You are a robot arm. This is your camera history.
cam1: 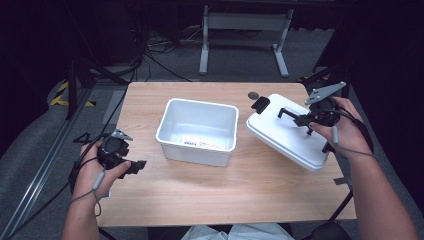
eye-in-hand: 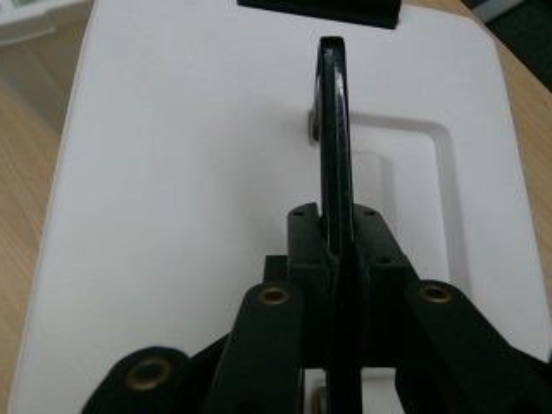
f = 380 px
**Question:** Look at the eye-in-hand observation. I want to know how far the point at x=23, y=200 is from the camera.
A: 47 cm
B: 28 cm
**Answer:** B

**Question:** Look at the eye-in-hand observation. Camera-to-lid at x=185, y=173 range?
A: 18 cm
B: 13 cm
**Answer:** B

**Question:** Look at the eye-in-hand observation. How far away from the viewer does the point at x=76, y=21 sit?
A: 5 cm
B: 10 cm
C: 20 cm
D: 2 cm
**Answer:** C

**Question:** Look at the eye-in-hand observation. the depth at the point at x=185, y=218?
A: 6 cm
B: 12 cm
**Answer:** B

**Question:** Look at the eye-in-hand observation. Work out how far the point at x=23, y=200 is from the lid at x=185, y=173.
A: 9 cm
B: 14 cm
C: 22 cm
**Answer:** C

